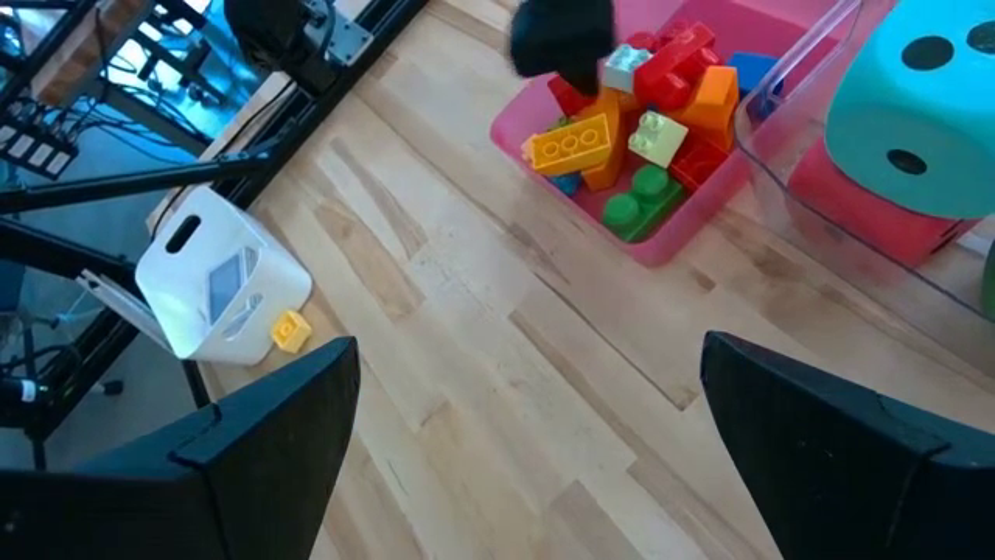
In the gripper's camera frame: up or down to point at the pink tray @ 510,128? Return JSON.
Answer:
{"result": "up"}
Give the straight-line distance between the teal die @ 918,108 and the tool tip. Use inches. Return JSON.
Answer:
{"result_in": 8.2}
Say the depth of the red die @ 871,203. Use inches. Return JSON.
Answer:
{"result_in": 10.7}
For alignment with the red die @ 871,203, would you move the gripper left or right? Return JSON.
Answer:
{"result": "right"}
